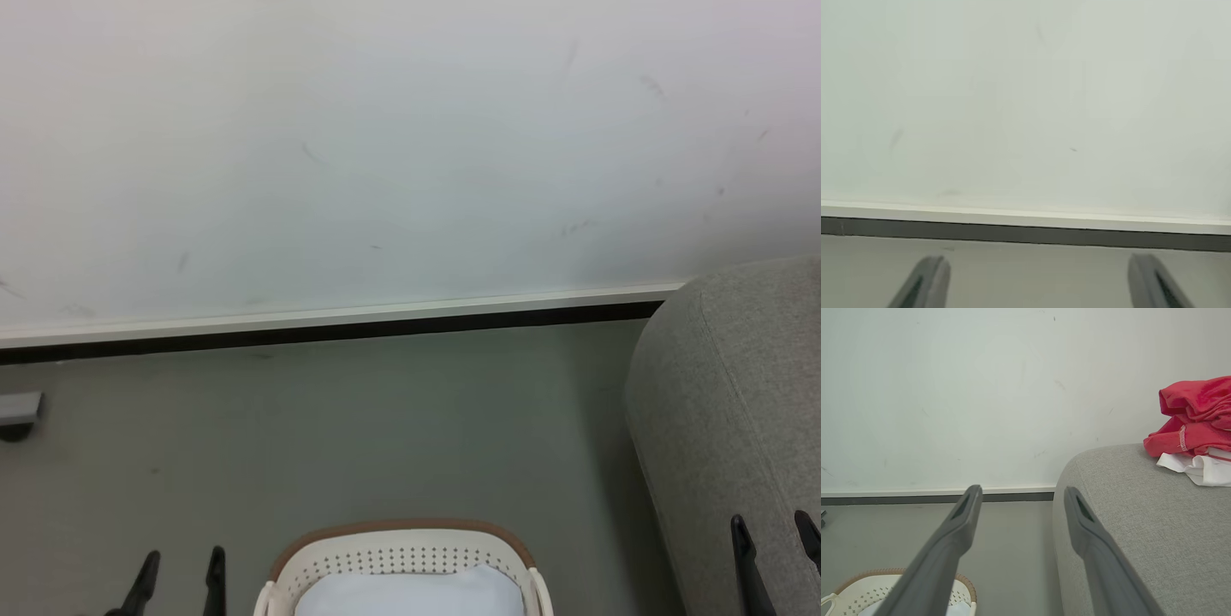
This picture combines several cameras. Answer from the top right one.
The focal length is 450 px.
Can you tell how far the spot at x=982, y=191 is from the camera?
0.778 meters
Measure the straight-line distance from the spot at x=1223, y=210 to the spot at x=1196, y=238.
0.073 meters
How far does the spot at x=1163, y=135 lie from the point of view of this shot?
0.746 meters
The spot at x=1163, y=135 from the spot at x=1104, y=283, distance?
0.271 meters
